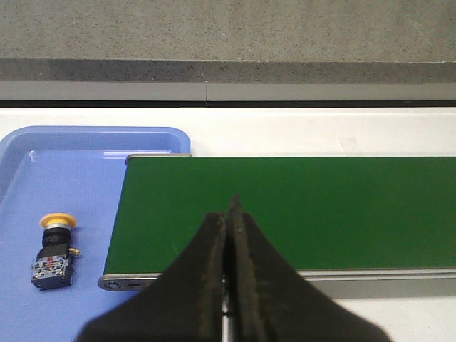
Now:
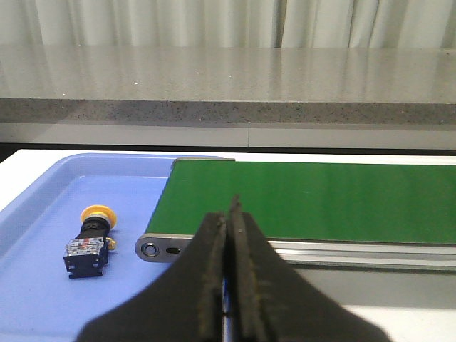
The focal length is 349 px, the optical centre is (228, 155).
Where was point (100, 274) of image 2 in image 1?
[70, 284]
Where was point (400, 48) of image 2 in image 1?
out of view
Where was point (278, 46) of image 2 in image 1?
out of view
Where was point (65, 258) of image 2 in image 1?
[33, 280]
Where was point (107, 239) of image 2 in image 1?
[70, 250]
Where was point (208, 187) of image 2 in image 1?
[164, 198]
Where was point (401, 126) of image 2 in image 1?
[360, 83]
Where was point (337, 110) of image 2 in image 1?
[298, 69]
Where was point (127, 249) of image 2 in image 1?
[93, 252]
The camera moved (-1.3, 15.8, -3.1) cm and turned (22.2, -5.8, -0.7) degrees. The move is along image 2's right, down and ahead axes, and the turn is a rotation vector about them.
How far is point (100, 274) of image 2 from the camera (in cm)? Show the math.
Match in image 1: (70, 284)
Lens distortion: small
Corrected for the turn = (70, 284) rotated by (-22.2, 5.8, 0.7) degrees = (74, 460)
Disparity in y = 460 - 274 = 186 px
Pixels from centre = 460 - 155 = 305 px
Depth = (focal length · move down - pixels from centre · move ahead) / disparity = (349 · 15.8 - 305 · (-3.1)) / 186 = (5514.2 - (-945.5)) / 186 = 6459.7 / 186 = 34.7 cm
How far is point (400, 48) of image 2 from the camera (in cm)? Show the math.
Match in image 1: out of view, so can't triangulate
Estimated depth ≈ 111.0 cm
